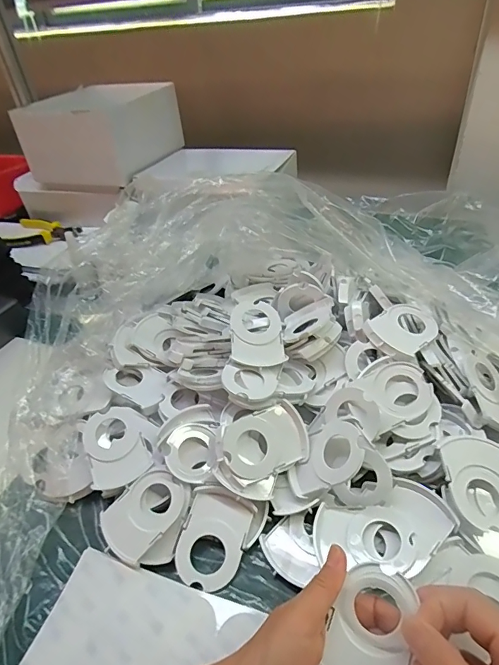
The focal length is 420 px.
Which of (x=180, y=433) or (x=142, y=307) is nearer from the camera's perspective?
(x=180, y=433)

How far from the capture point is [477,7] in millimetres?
1238

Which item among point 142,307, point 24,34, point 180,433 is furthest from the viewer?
point 24,34

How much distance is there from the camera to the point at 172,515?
370mm

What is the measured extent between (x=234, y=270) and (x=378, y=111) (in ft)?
4.013

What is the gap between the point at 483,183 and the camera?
105.0 centimetres

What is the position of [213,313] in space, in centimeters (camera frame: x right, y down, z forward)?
(-4.3, -2.3, 50.8)

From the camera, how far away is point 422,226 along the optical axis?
0.593 meters

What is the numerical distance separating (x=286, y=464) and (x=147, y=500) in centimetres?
13.0

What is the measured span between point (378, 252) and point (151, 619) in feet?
1.407

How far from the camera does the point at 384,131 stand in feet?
4.994

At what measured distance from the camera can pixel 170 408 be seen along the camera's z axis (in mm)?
442

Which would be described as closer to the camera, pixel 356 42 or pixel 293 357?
pixel 293 357

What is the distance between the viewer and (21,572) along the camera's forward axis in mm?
360

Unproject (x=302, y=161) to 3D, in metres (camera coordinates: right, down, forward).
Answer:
(0.211, -0.679, 1.676)

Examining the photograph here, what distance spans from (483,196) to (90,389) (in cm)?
105.7

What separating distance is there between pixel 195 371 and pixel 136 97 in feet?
1.700

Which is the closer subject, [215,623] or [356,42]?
[215,623]

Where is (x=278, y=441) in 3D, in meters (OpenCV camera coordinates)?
(0.027, 0.101, 0.389)

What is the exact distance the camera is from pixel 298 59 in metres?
1.575

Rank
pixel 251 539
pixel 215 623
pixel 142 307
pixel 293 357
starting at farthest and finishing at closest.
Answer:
pixel 142 307 → pixel 293 357 → pixel 251 539 → pixel 215 623

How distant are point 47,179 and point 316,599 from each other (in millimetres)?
802

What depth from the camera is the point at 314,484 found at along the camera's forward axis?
370mm
